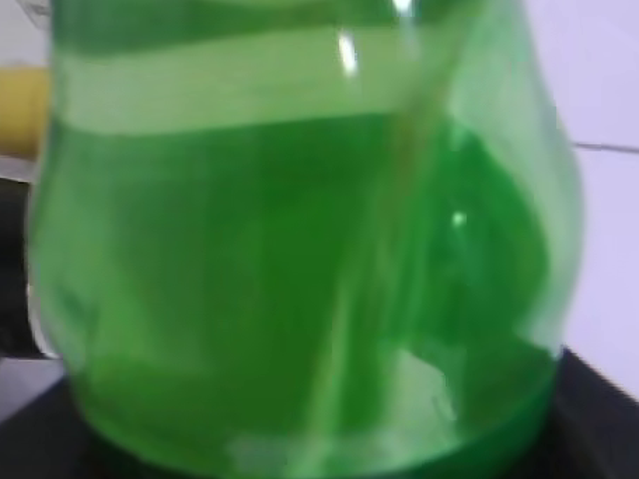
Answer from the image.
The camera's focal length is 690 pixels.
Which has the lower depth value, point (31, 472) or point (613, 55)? point (31, 472)
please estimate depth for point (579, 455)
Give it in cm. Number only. 7
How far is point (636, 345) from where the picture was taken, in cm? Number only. 39
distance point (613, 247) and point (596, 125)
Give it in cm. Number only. 7
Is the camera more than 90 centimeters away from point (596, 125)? No.
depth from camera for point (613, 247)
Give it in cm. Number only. 40
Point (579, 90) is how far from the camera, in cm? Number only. 41
